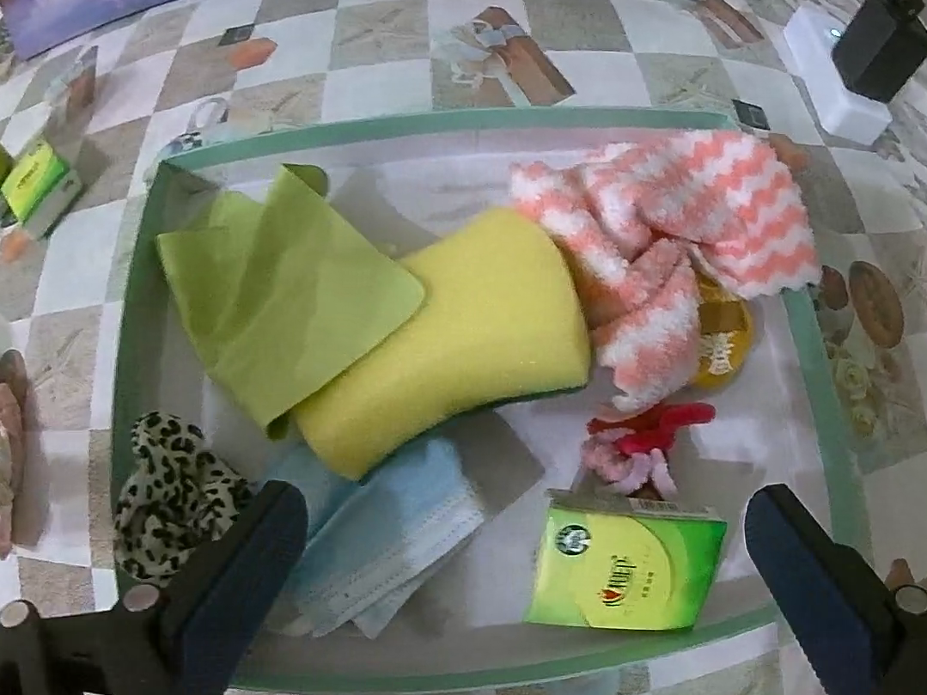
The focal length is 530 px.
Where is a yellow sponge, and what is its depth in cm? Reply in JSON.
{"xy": [495, 332], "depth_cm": 15.3}
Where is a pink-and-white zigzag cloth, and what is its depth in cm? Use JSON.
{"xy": [652, 211], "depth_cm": 18.6}
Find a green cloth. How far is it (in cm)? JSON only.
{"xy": [280, 293], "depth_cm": 19.6}
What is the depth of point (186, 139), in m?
0.25
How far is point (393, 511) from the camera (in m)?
0.17
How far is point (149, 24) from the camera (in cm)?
29.0
